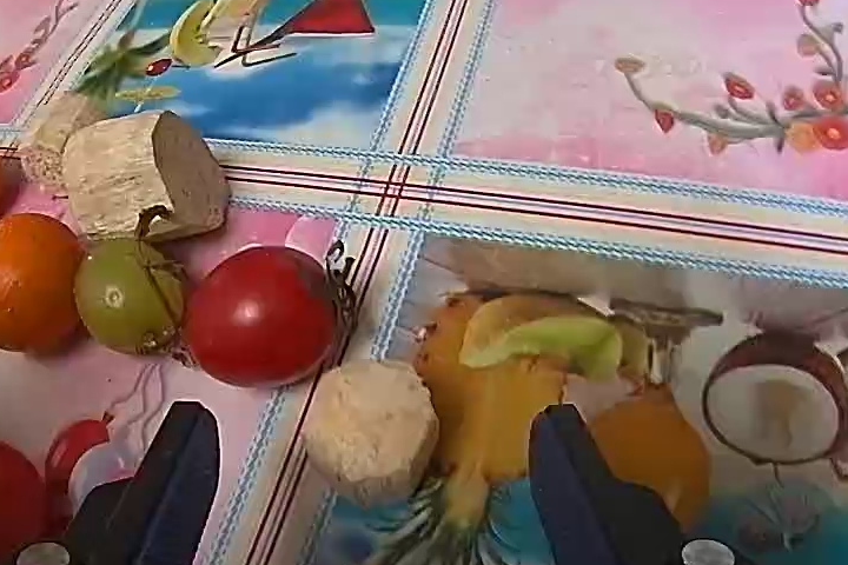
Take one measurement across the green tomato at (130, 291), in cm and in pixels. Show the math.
Real size ≈ 2.6 cm
Opposite edges: (112, 347), (147, 242)
Size in pixels = √((147 − 112)² + (347 − 242)²) = 111 px
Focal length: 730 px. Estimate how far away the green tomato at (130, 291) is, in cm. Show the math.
Distance from the camera = focal length × real size ÷ size in pixels = 730 × 2.6 ÷ 111 = 17.1 cm
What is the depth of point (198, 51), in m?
0.238
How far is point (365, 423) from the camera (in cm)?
12.9
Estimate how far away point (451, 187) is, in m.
0.179
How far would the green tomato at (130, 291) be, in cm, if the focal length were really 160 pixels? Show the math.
Distance from the camera = focal length × real size ÷ size in pixels = 160 × 2.6 ÷ 111 = 3.7 cm
